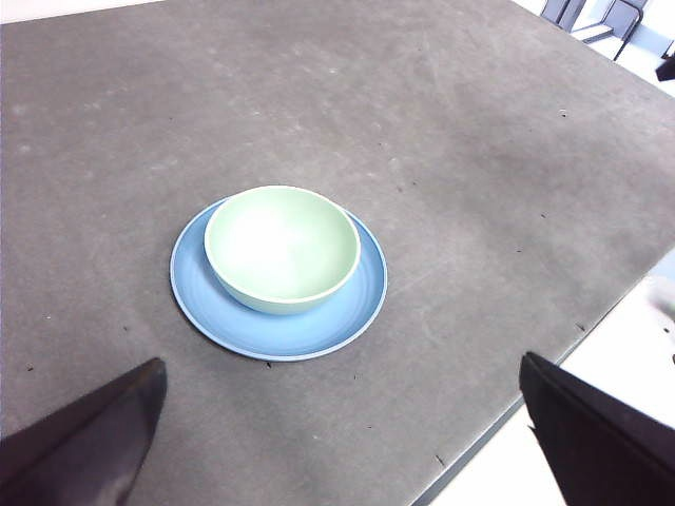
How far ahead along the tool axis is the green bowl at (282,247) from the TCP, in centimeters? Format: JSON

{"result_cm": 34.9}

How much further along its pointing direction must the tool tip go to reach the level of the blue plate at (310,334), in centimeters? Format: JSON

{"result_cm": 27.1}

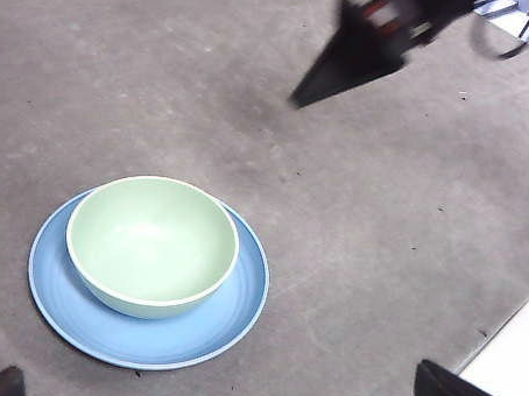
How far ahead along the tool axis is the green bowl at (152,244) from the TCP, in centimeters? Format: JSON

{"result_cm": 34.8}

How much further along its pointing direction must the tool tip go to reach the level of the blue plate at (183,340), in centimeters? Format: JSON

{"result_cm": 27.0}

